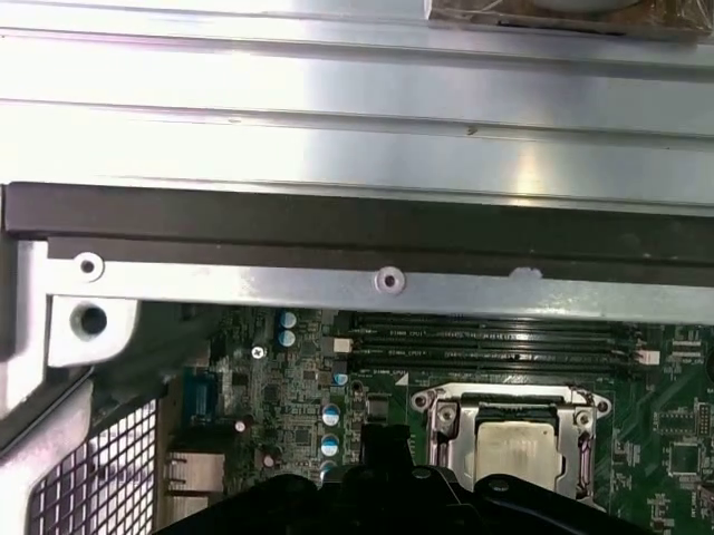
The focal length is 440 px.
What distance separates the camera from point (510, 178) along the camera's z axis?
0.841 ft

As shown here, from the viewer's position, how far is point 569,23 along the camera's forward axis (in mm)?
247

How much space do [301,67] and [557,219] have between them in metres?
0.22

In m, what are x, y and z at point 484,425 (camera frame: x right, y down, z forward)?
(0.064, 0.075, 0.215)

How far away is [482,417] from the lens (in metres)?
0.22

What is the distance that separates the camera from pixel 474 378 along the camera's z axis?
0.730 feet

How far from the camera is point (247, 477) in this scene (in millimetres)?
219

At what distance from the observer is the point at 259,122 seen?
250mm

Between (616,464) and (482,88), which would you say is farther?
(482,88)

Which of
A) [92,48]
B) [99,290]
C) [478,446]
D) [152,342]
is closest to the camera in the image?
[99,290]

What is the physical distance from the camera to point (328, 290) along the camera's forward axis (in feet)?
0.24

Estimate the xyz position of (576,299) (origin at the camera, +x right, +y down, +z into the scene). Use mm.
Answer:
(38, 5, 75)

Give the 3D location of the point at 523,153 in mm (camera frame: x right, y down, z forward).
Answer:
(99, -69, 256)

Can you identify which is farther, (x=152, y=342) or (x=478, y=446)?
(x=478, y=446)

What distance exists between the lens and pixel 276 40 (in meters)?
0.25

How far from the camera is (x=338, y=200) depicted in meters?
0.07

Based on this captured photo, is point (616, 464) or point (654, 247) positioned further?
point (616, 464)

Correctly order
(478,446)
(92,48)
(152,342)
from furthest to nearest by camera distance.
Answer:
(92,48), (478,446), (152,342)

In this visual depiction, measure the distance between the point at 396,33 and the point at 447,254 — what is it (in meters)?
0.22

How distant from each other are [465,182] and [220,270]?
20.8cm

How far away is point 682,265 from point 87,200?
10.0 cm

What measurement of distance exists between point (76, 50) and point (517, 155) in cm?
25.6

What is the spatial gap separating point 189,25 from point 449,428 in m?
0.26
